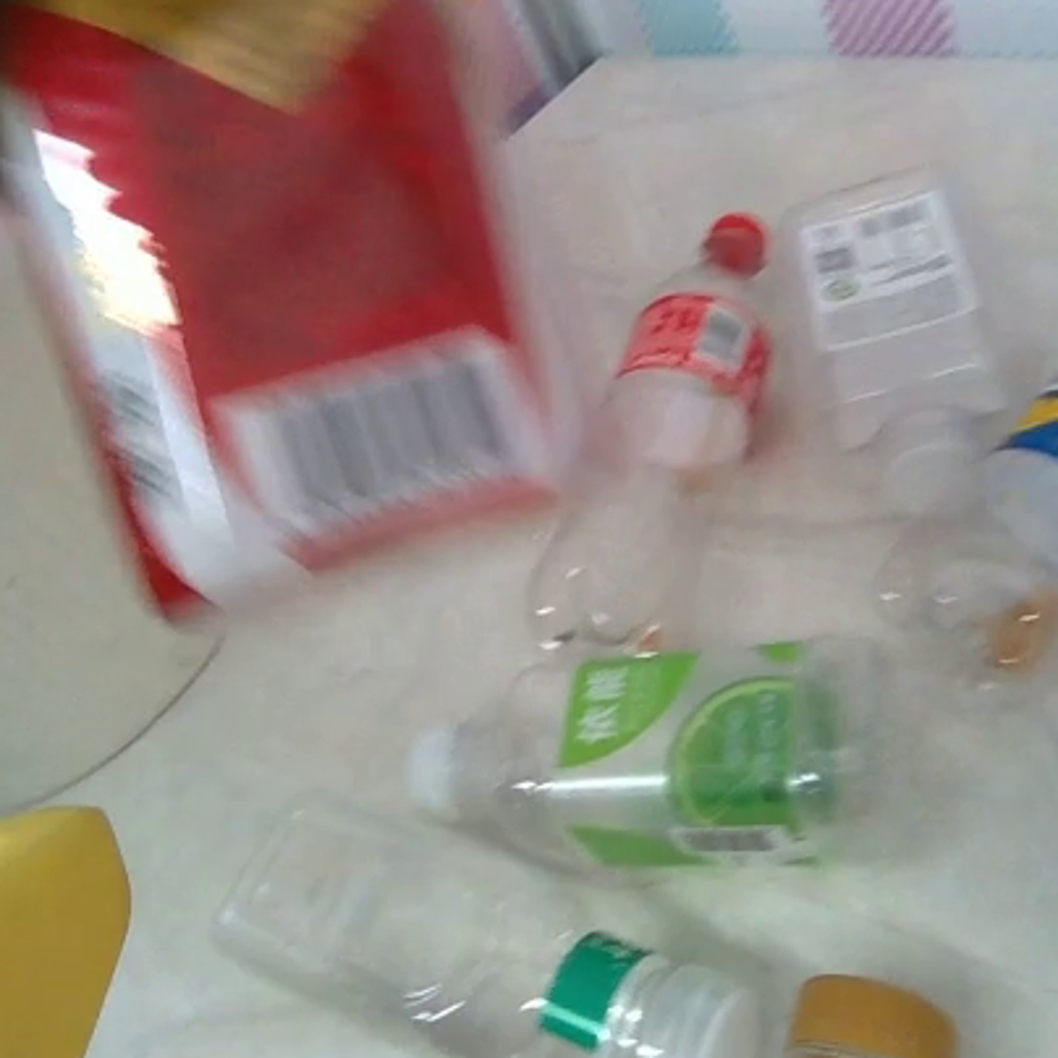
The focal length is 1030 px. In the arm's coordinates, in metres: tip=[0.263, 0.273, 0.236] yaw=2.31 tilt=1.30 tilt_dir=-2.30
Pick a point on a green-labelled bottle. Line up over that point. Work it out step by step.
Green-labelled bottle: pixel (708, 766)
Where the gripper would land: below the image
Error right in the image ~ -0.039 m
Error up in the image ~ 0.111 m
Image right, in the arm's axes = (cos(yaw), sin(yaw)) = (cos(2.31), sin(2.31)) = (-0.674, 0.739)
Image up, in the arm's axes = (-sin(yaw), cos(yaw)) = (-0.739, -0.674)
Move = error right * image right + error up * image up = -0.039 * (-0.674, 0.739) + 0.111 * (-0.739, -0.674) = (-0.056, -0.104) m
New position = tip + move = (0.263, 0.273) + (-0.056, -0.104) = (0.207, 0.169) m
Length of the move = sqrt((-0.056)**2 + (-0.104)**2) = 0.118 m
Lined up to begin with (within 0.02 m)? 0.118 >= 0.02, so no
